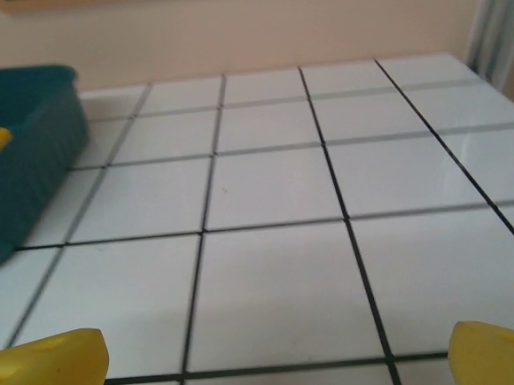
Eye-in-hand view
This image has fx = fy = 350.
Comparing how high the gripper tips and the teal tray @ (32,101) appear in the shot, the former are lower.
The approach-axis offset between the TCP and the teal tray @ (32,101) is 30.7cm.
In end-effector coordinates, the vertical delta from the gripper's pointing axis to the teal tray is 1.9cm up.
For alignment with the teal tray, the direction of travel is left.
